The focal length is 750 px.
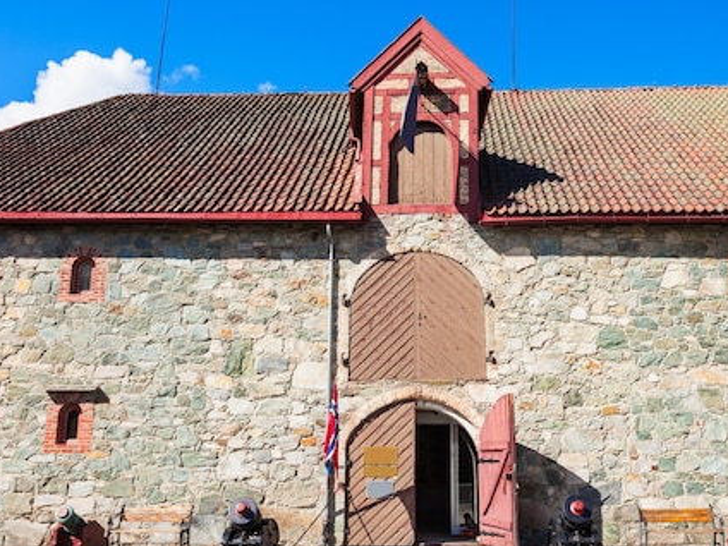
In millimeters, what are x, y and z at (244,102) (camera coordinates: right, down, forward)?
(-2607, -3757, 16934)

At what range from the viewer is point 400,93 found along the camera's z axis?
40.3 ft

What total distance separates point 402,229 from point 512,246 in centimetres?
172

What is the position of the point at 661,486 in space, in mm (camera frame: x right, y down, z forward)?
(4221, 3029, 10244)

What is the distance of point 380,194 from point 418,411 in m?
3.47

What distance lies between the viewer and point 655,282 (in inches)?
434

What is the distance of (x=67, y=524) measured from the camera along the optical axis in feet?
32.2

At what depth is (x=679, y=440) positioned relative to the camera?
10.4 m

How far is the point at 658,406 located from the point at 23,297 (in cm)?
967

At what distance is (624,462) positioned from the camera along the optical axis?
34.1 feet

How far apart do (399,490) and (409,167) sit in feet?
16.4

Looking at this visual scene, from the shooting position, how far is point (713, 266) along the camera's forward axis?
11.0m

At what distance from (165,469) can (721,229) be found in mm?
9042

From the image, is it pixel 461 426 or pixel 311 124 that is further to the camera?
pixel 311 124

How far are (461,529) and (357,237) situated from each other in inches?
192

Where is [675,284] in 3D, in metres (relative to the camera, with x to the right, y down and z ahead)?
(4.69, 0.16, 10.98)

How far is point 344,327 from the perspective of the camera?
1133 cm

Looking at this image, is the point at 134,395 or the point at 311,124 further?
the point at 311,124

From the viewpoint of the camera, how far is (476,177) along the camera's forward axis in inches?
462

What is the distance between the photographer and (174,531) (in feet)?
34.2

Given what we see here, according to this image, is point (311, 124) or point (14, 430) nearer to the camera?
point (14, 430)
